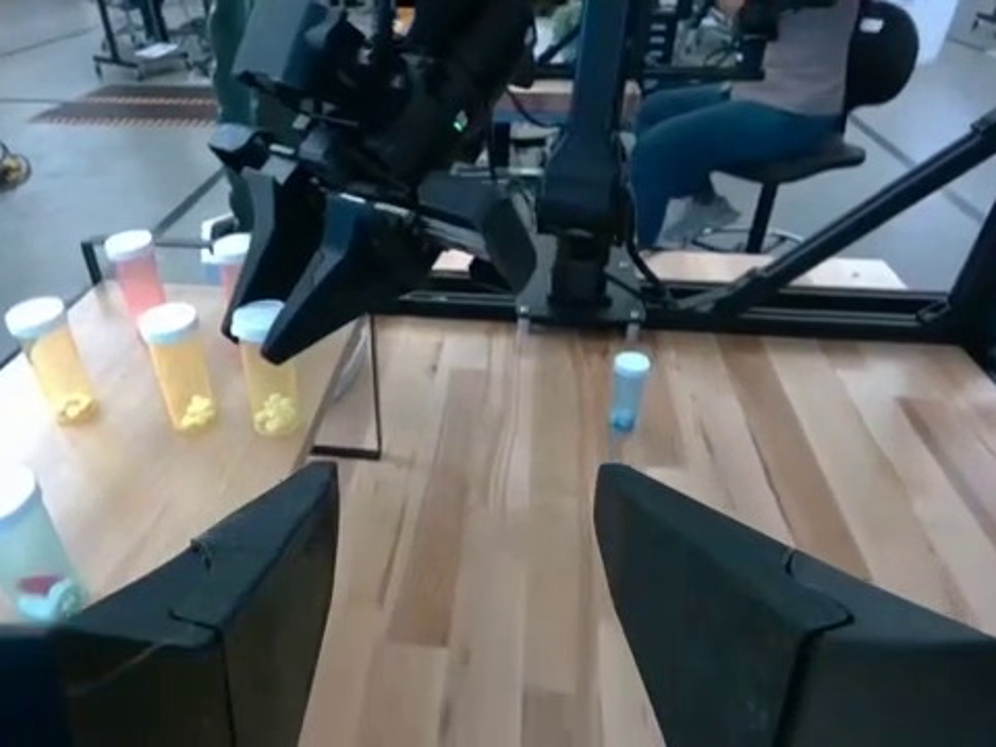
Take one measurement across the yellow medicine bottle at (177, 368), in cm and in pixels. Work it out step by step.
True size ≈ 6.5 cm
Edges: (164, 304), (190, 430)
Apparent size = sqrt((190 - 164)^2 + (430 - 304)^2) = 129 px
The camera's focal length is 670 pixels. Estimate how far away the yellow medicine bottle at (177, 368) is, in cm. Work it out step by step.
Depth = focal length * true size / apparent size = 670 * 6.5 / 129 = 33.8 cm
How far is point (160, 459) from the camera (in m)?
0.322
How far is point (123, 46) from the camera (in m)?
5.479
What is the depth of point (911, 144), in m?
3.298
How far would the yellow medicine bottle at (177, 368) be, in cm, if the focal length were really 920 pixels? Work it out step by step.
Depth = focal length * true size / apparent size = 920 * 6.5 / 129 = 46.4 cm
